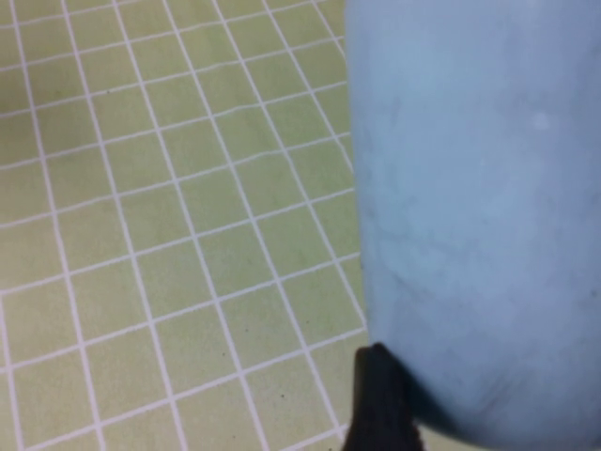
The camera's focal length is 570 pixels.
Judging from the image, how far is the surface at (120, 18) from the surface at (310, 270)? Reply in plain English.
The surface at (310, 270) lies at a distance from the surface at (120, 18) of about 26.0 cm.
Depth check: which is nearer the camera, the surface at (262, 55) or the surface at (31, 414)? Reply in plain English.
In the comparison between the surface at (262, 55) and the surface at (31, 414), the closer to the camera is the surface at (31, 414).
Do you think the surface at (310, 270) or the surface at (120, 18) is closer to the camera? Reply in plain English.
Weighing the surface at (310, 270) against the surface at (120, 18) for camera distance, the nearer is the surface at (310, 270).
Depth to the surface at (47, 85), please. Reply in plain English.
Along the camera's viewing axis, the surface at (47, 85) is 40.7 cm out.
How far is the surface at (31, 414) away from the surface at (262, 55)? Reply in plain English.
Straight-line distance, the surface at (31, 414) to the surface at (262, 55): 28.6 cm.
